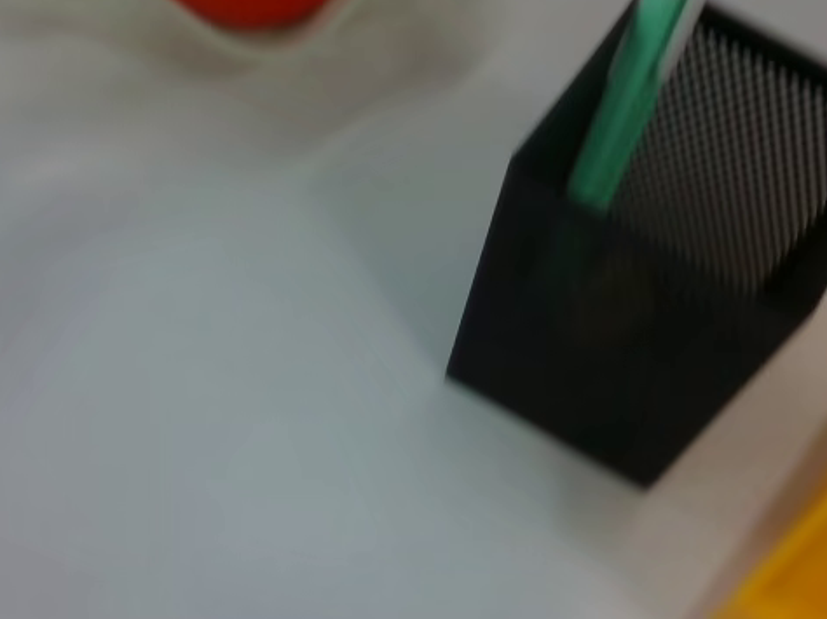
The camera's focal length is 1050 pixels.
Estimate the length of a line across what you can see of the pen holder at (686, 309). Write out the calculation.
Real span: about 12.4 cm
Opposite edges: (546, 432), (778, 38)
Span in pixels = sqrt((778 - 546)^2 + (432 - 38)^2) = 457 px
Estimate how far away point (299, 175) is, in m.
0.350
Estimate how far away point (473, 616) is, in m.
0.293
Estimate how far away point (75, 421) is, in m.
0.303
